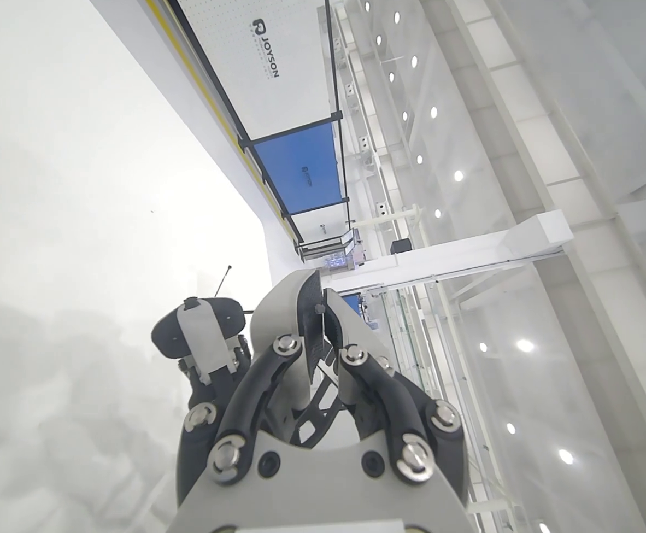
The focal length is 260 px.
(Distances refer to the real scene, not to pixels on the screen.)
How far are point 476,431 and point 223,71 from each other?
600.0 cm

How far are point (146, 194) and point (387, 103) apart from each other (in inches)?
251.20

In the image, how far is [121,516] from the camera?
0.587 ft

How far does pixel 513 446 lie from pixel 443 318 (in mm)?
2318

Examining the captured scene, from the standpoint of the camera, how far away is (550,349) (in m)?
2.809

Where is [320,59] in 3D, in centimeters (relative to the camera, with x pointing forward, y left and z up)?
(185.1, 1.9, 144.7)

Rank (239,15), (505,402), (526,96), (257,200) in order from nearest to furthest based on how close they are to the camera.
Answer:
(239,15), (257,200), (526,96), (505,402)

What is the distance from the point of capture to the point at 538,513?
2.895 metres

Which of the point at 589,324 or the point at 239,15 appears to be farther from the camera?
the point at 589,324

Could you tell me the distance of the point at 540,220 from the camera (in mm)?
2386

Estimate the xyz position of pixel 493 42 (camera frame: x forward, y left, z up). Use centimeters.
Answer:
(320.0, -208.6, 274.2)

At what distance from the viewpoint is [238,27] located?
5.280 feet

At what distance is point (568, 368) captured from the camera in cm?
259.2

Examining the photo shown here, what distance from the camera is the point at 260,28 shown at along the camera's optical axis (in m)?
1.633

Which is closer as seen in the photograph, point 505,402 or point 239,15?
point 239,15

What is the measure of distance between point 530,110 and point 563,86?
34.4cm

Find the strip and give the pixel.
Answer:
(320, 309)

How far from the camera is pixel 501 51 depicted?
3.146 metres
